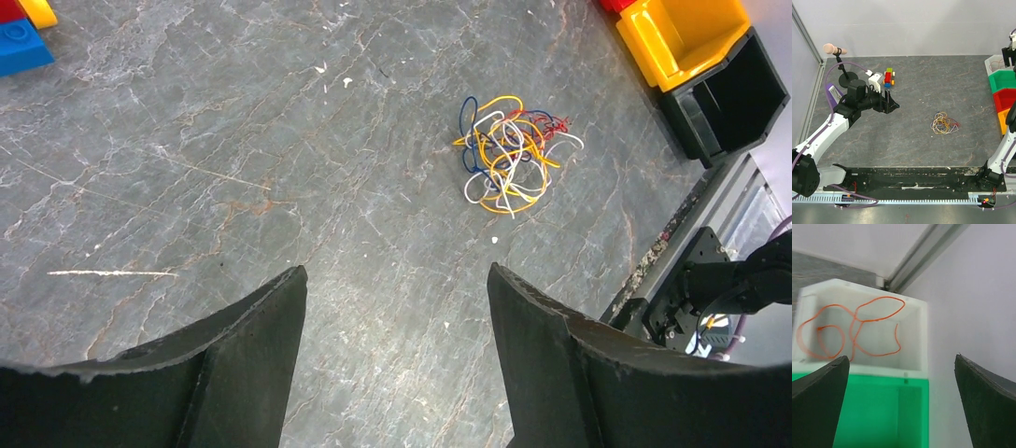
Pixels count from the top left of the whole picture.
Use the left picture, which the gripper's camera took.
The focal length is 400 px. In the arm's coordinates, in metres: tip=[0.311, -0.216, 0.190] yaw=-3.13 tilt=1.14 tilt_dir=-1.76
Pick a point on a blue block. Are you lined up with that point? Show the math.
Blue block: pixel (21, 47)
Going straight down, the gripper lands at: (306, 298)
Gap right in the image ~ -0.176 m
Gap up in the image ~ 0.135 m
Image right, in the arm's axes = (cos(yaw), sin(yaw)) = (cos(-3.13), sin(-3.13)) = (-1.000, -0.012)
Image up, in the arm's axes = (-sin(yaw), cos(yaw)) = (0.012, -1.000)
Move = gap right * image right + gap up * image up = -0.176 * (-1.000, -0.012) + 0.135 * (0.012, -1.000) = (0.178, -0.133) m
Target = tip + move = (0.311, -0.216) + (0.178, -0.133) = (0.489, -0.349) m
Length of the move = sqrt(0.178**2 + (-0.133)**2) = 0.222 m
Lined up (within 0.02 m)? 0.222 >= 0.02, so no
